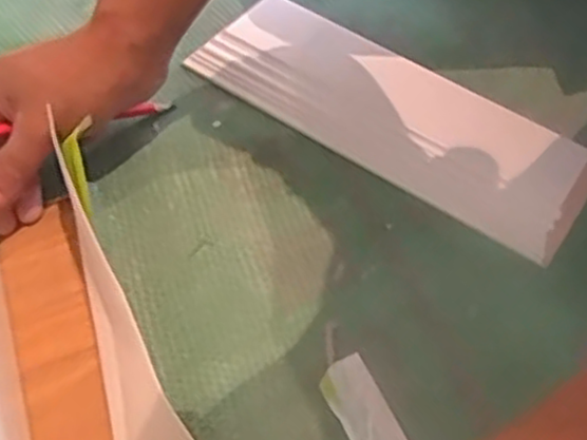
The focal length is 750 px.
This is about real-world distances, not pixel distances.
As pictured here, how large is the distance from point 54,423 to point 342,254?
0.191 metres

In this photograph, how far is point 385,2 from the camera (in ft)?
1.987

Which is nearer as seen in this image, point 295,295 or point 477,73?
point 295,295

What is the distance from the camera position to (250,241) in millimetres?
498

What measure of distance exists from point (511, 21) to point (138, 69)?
0.299 metres

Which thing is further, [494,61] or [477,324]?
[494,61]

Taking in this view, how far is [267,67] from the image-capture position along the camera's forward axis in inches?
22.76

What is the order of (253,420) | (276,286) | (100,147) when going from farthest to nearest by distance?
1. (100,147)
2. (276,286)
3. (253,420)

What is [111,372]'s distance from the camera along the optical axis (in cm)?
42.5

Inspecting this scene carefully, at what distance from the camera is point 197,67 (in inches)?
22.78

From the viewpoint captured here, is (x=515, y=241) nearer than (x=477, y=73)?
Yes

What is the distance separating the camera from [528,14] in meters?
0.582

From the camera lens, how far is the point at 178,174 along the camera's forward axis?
531mm

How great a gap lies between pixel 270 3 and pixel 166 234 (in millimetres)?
219

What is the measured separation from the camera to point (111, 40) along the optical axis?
0.453 m

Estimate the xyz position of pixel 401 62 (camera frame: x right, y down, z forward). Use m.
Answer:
(0.083, -0.120, 0.560)

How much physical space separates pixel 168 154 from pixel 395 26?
0.678ft

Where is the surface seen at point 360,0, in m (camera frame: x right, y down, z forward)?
(0.056, -0.182, 0.612)

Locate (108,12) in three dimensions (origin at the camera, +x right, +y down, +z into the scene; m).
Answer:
(-0.106, -0.122, 0.452)

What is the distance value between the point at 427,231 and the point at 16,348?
0.258 m

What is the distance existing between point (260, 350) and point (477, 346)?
5.14 inches

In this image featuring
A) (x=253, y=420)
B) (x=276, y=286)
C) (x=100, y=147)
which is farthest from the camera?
(x=100, y=147)

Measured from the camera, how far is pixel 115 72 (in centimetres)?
45.9
